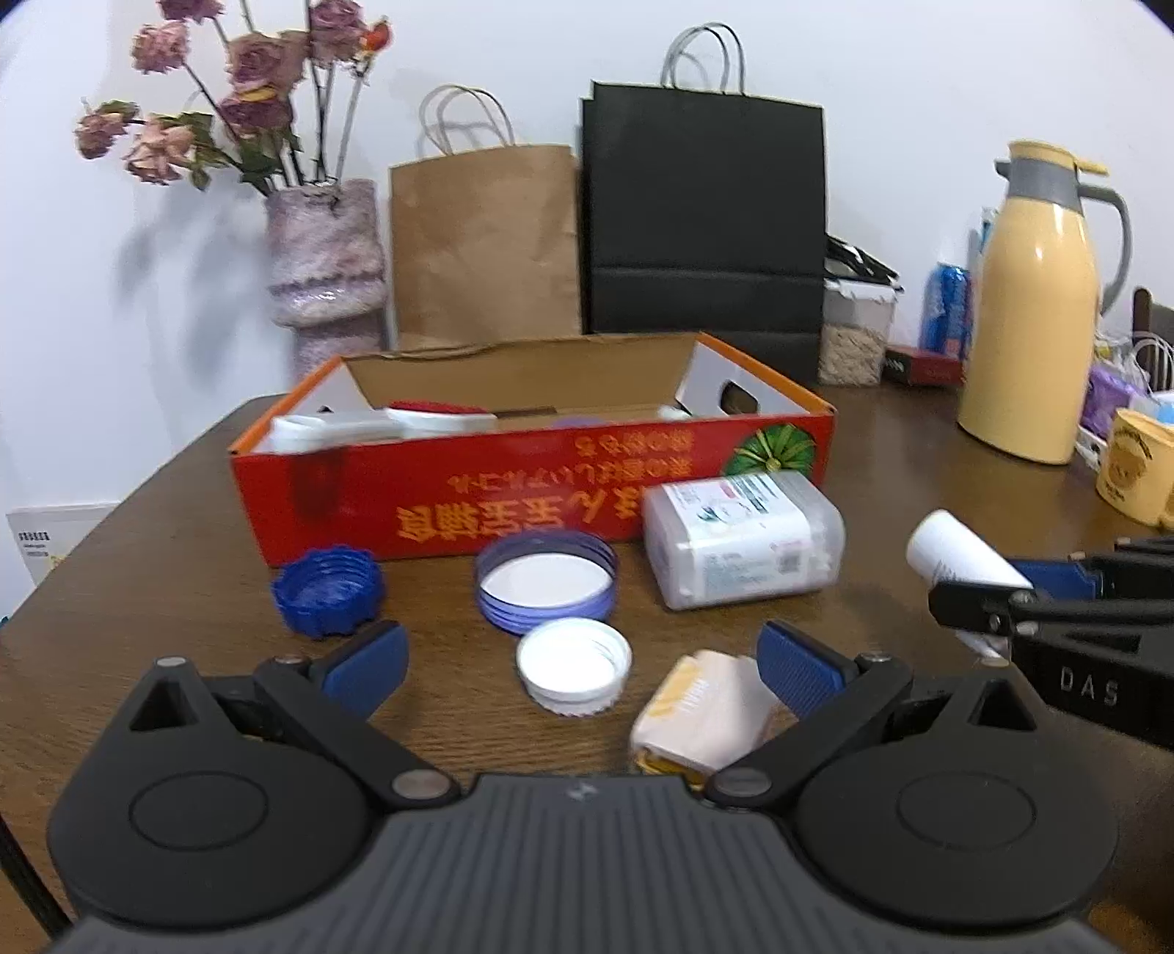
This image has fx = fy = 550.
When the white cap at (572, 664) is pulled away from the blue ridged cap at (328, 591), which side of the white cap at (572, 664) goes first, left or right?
right

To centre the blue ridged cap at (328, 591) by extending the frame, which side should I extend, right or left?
left

